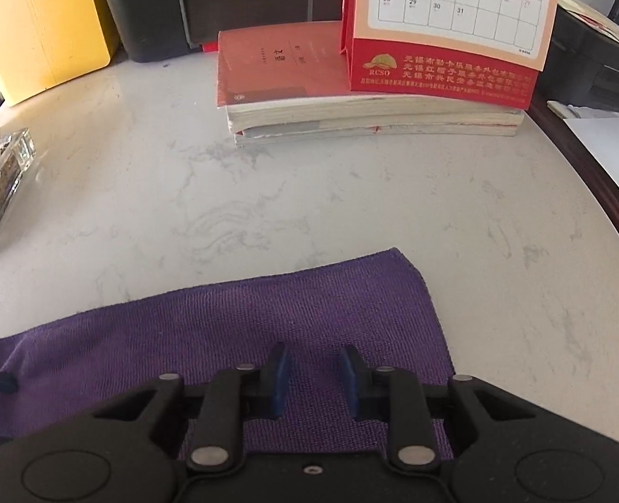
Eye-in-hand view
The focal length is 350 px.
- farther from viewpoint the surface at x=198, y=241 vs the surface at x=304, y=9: The surface at x=304, y=9.
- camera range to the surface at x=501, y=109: 0.237 meters.
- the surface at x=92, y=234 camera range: 0.192 meters.
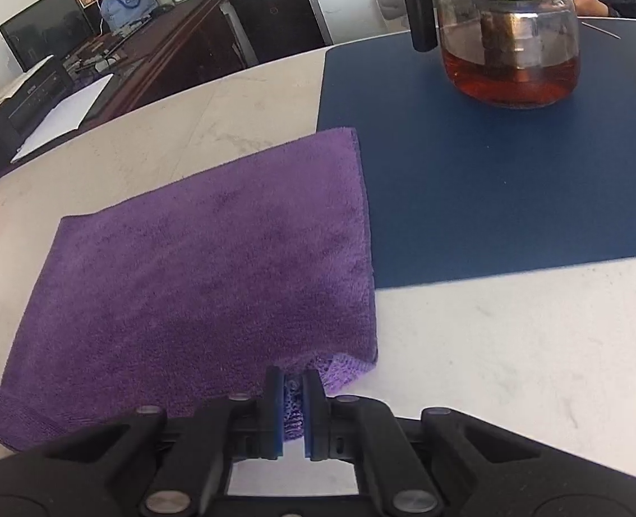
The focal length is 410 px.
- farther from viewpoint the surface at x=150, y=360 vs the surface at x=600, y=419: The surface at x=150, y=360.
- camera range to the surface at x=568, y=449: 0.143 meters.
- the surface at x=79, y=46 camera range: 1.293 meters.
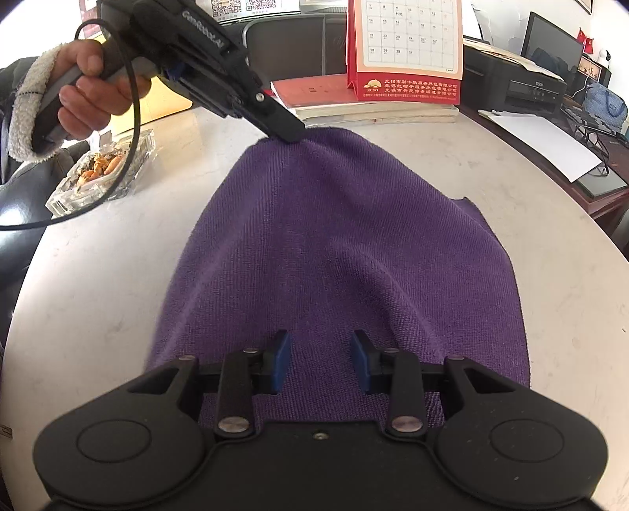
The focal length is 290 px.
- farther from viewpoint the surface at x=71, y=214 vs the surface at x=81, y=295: The surface at x=71, y=214.
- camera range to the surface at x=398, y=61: 0.292 meters.
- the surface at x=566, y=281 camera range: 0.174 meters.
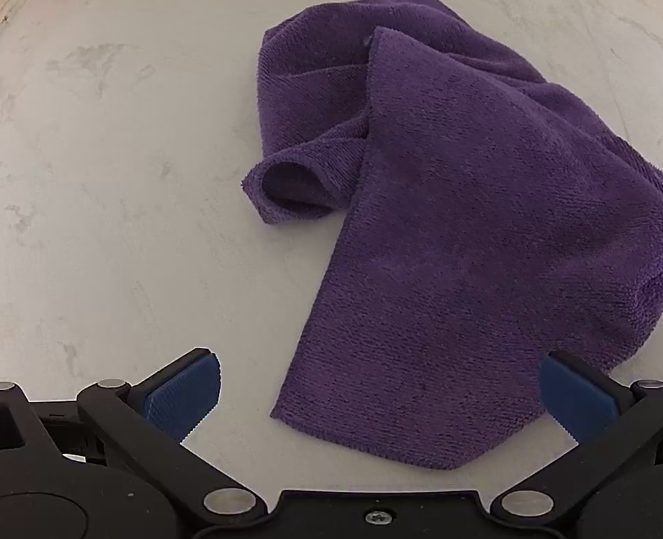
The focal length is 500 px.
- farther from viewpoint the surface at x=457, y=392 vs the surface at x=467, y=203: The surface at x=467, y=203.
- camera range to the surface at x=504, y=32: 0.293 meters.
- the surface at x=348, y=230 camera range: 0.223 meters.
